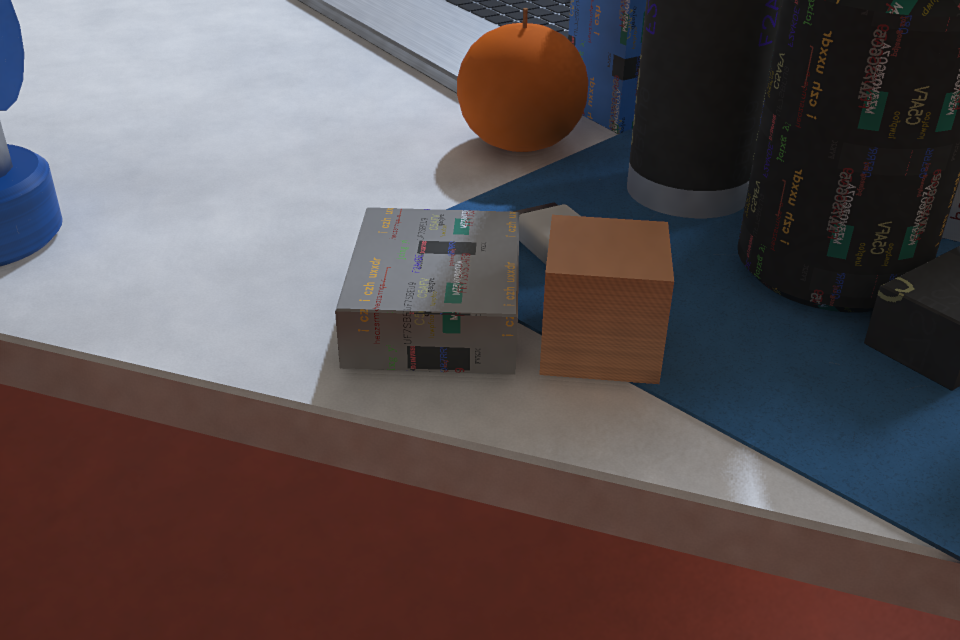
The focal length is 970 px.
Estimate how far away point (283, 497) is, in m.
1.211
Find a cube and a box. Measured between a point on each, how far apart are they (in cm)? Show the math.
Cube: at (606, 299), depth ≈ 35.1 cm
Box: at (431, 292), depth ≈ 36.9 cm
Offset across the image ≈ 6.5 cm
Depth offset = 36.9 - 35.1 = 1.8 cm
Distance = sqrt(offset across the image^2 + depth offset^2) = sqrt(6.5^2 + 1.8^2) = 6.7 cm
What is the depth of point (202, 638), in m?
1.031
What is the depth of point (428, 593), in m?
1.086
